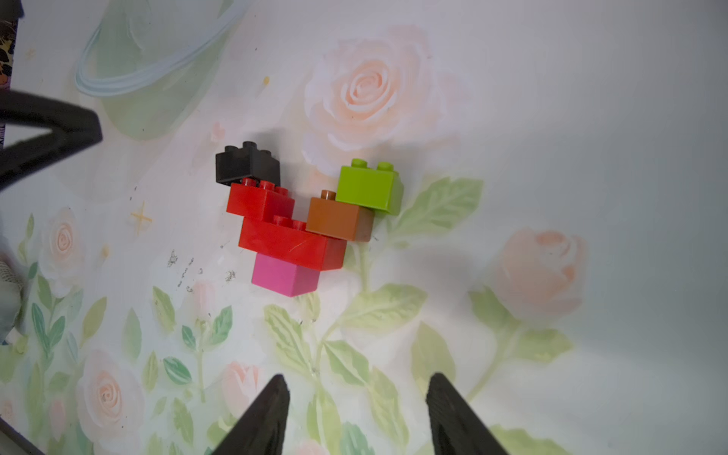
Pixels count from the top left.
Suppose the pink brick seen at <292, 280> were carried across to the other side of the gripper. Would the gripper then be to the left of it, as the camera sees it?
Answer: yes
In a sideways sweep starting at the far left edge of the camera view, does the gripper line up with the pink brick seen at <292, 280> before or after its current spot?
Answer: before
